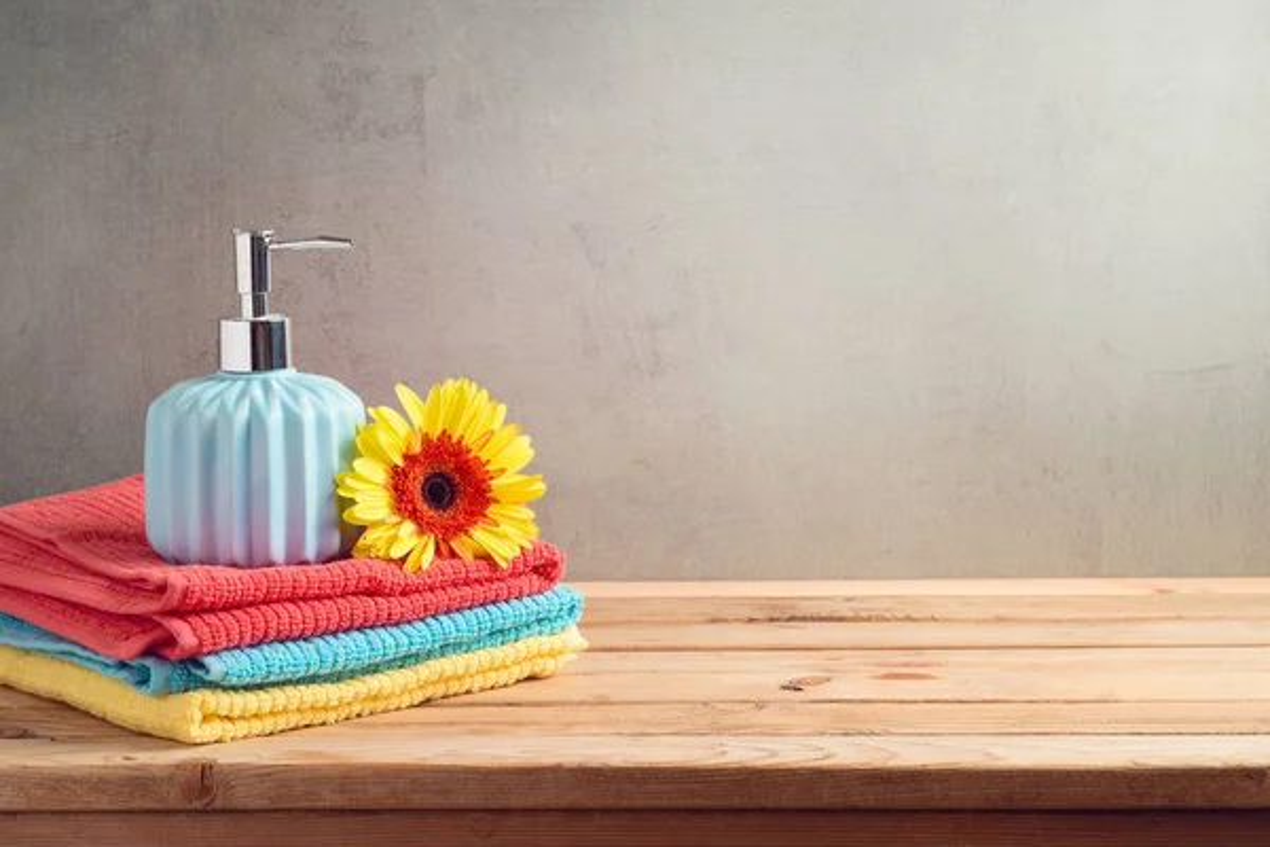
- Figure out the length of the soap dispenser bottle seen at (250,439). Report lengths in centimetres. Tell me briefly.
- About 15.3 cm, I think.
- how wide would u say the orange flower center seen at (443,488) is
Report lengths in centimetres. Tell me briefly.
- Probably around 4.7 cm.
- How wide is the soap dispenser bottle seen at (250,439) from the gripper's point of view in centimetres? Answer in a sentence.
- That'd be about 9.7 cm.
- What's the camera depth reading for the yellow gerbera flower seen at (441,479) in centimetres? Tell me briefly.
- Roughly 119.4 cm.
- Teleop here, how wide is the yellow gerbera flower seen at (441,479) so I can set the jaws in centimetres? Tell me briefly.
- Around 9.8 cm, I'd say.
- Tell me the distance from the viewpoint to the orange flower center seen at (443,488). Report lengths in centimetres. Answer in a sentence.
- I'd say 119.6 cm.
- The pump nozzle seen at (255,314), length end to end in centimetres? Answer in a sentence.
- My estimate is 6.9 cm.
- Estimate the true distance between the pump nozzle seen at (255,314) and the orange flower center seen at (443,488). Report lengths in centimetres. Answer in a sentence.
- I'd say 12.4 cm.
